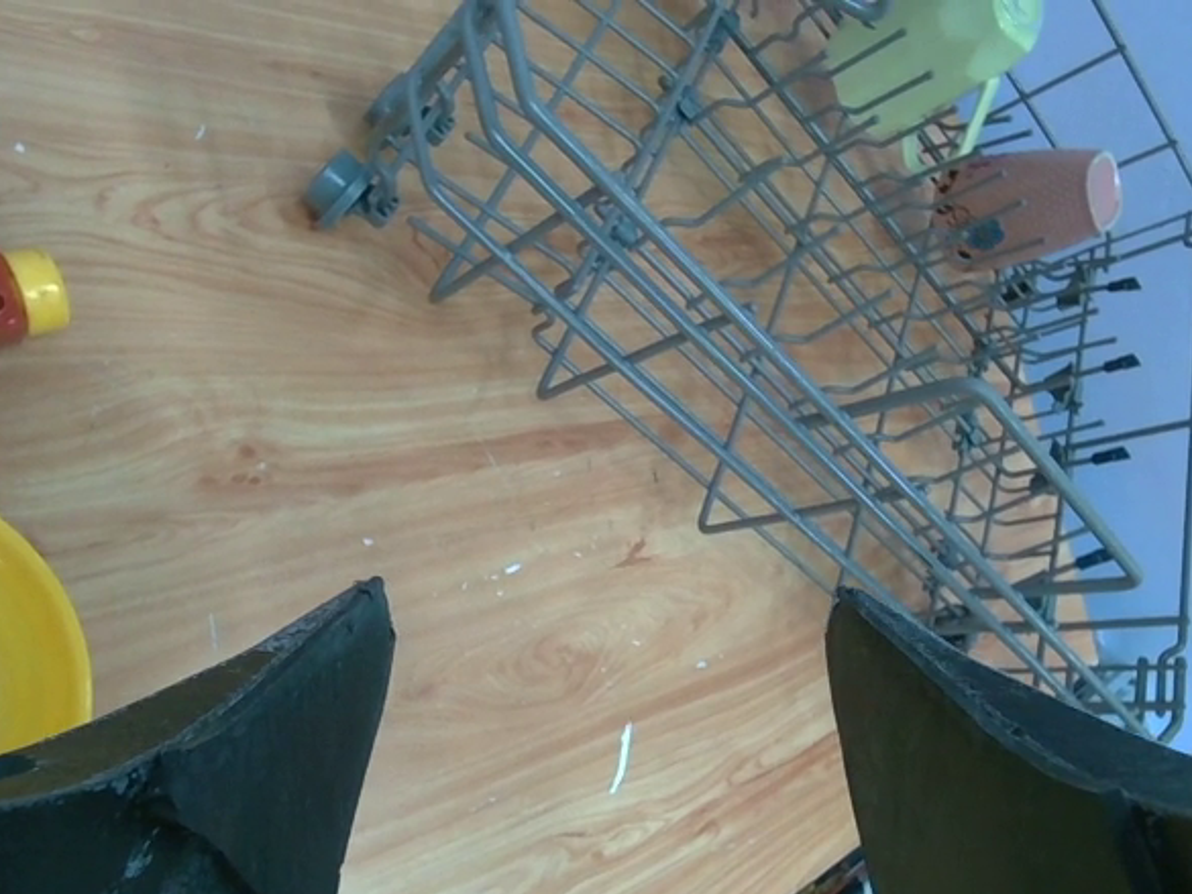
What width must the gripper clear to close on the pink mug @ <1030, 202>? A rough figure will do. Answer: 7 cm
